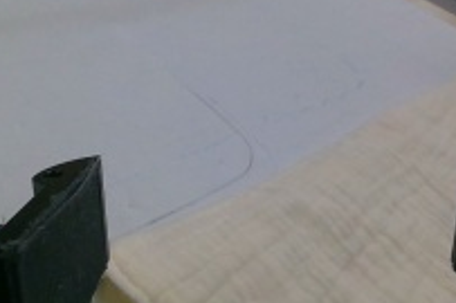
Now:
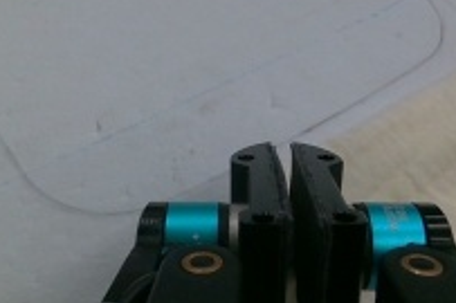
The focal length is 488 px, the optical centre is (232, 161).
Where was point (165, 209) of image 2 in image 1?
on the gripper
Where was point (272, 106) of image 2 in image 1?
[129, 206]
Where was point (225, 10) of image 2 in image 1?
[101, 143]
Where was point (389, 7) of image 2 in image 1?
[217, 143]
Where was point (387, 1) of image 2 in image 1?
[216, 139]
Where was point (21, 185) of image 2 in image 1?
out of view
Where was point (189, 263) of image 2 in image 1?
on the gripper
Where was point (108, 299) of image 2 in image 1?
on the gripper
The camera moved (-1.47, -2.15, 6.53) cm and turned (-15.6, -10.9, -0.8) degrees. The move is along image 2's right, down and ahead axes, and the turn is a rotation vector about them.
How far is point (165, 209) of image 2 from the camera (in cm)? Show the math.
Match in image 1: it moves with the camera, so can't triangulate
Depth by eye ≈ 8.6 cm
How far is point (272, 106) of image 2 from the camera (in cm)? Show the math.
Match in image 1: (129, 206)
Lens distortion: small
With the camera's turn undone = (129, 206) rotated by (15.6, 10.9, 0.8) degrees = (224, 71)
Disparity in x = 224 − 272 = -48 px
Pixels from centre = 224 − 232 = -8 px
Depth = (focal length × move right − pixels from centre × move ahead) / disparity = (488 × (-1.47) − (-8) × 6.53) / (-48) = (-717.36 − (-52.24)) / (-48) = -665.12 / (-48) = 13.9 cm
